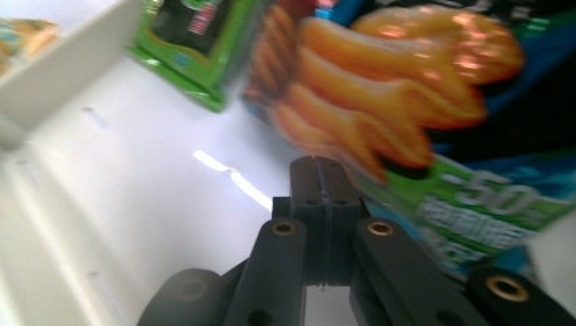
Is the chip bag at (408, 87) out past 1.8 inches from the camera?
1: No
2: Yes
2
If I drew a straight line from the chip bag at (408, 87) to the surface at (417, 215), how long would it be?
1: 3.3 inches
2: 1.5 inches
2
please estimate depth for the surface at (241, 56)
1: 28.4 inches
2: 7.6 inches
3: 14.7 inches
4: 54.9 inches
2
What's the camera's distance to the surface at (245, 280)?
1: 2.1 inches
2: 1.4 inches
1
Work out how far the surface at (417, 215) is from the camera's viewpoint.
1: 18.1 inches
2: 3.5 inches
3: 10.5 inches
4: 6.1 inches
2
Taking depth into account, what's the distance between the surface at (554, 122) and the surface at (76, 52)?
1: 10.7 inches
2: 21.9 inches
1
